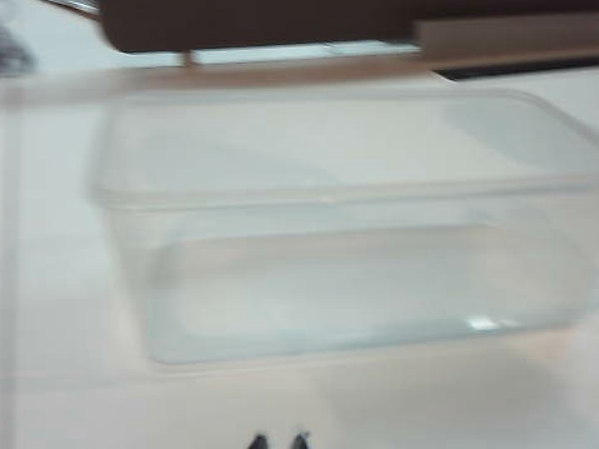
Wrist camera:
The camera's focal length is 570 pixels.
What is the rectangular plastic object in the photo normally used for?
Storing food or other items.
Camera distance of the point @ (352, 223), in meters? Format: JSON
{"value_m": 0.434}
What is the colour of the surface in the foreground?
The surface is white or off-white.
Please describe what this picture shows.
The picture is a blurry view of a translucent rectangular plastic container resting on a pale surface, with dark and brown objects behind it.
